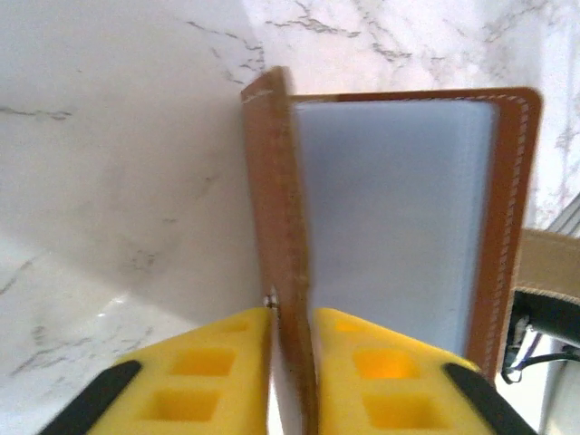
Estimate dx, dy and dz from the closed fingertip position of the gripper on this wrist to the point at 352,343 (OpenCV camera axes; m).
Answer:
(0.012, -0.004, -0.024)

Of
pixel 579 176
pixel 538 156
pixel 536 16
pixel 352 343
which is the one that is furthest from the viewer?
pixel 579 176

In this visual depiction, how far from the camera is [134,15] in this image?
91mm

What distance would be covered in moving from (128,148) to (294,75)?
6.4 centimetres

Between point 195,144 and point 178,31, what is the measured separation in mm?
31

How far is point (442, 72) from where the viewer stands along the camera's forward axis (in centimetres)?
19.1

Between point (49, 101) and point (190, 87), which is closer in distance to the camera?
point (49, 101)

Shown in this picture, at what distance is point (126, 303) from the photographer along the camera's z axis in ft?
0.34

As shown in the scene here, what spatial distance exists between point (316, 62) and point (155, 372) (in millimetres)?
116

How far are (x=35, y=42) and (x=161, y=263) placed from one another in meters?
0.06

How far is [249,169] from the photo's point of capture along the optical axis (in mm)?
120

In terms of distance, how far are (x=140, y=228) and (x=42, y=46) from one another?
1.96 inches

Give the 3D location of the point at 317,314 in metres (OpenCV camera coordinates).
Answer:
(0.007, 0.024, 0.085)

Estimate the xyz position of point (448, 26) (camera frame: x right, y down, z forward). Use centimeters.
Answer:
(8.4, -10.0, 18.6)

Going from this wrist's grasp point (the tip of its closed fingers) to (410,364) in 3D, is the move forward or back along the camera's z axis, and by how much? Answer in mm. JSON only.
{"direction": "back", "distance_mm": 30}

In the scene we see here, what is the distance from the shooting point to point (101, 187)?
94 mm

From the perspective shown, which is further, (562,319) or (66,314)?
(562,319)

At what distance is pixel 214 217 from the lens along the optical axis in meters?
0.12

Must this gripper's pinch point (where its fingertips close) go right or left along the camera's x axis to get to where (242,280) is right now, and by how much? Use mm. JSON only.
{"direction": "left", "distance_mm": 18}

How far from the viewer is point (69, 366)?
0.10 m

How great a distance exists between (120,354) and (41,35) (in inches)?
3.43

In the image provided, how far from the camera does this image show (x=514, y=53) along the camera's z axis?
24.6 cm

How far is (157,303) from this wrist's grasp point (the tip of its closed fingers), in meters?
0.04

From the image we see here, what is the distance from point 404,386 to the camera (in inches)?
2.26

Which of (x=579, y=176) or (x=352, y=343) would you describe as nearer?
(x=352, y=343)

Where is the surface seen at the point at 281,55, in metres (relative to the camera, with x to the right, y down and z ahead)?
(-0.003, -0.055, 0.122)

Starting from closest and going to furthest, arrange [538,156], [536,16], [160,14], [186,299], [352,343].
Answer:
[352,343]
[160,14]
[186,299]
[536,16]
[538,156]
